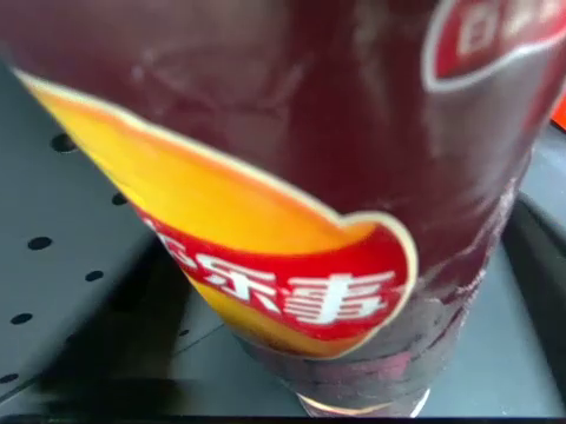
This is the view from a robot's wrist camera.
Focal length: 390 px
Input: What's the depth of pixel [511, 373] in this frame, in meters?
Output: Pixel [511, 373] sits about 0.155 m away.
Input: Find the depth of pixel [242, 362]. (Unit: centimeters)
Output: 18.1 cm, roughly.
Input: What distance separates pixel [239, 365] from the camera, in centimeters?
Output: Depth: 17.9 cm.
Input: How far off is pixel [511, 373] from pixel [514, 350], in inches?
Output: That's roughly 0.4 in.
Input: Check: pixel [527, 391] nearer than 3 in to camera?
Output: No
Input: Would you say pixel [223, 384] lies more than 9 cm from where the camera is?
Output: Yes
